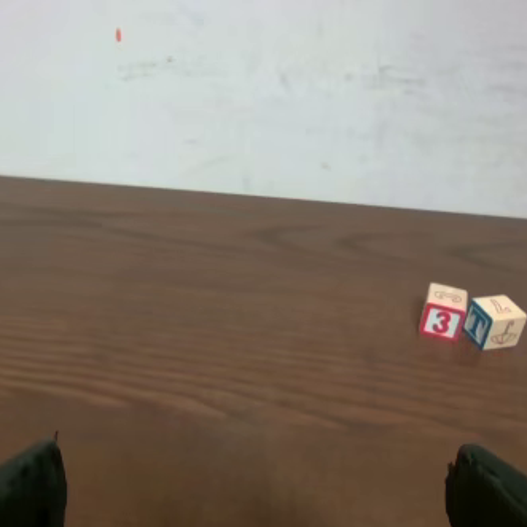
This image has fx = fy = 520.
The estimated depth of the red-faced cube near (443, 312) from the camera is 38.5 cm.
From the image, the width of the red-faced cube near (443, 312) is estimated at 2.9 cm.
